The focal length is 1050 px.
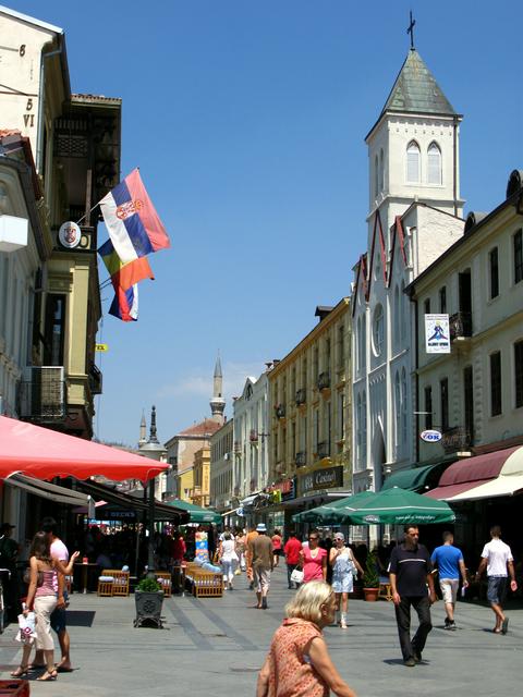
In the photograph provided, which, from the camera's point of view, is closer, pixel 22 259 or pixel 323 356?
pixel 22 259

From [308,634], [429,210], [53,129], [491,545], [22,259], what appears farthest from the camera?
[429,210]

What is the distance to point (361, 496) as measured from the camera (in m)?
27.6

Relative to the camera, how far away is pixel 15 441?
13523mm

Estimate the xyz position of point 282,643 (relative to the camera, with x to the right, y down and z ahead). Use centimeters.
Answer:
(11, 155, 554)

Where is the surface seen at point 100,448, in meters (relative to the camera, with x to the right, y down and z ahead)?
(-2.25, 1.39, 14.70)

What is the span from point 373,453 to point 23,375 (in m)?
22.4

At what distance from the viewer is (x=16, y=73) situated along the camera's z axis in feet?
89.0

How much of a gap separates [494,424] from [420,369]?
26.1ft

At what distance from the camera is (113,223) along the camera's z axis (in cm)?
2702

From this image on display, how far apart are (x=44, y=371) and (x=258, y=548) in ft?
24.8

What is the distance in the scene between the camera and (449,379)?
115 ft

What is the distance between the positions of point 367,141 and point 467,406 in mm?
20753

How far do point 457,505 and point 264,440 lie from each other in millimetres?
42223

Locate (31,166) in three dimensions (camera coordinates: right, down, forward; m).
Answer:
(-4.82, -3.82, 22.00)

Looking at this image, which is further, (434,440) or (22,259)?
(434,440)

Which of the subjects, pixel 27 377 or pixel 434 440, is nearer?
pixel 27 377

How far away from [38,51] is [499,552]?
1767 centimetres

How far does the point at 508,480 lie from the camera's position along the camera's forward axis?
24.1 m

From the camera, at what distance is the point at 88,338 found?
32.8 metres

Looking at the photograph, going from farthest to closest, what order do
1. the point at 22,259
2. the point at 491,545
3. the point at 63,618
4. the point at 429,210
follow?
the point at 429,210 > the point at 22,259 > the point at 491,545 > the point at 63,618

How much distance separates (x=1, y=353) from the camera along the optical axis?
22.4 m

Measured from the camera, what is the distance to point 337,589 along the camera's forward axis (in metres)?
18.5
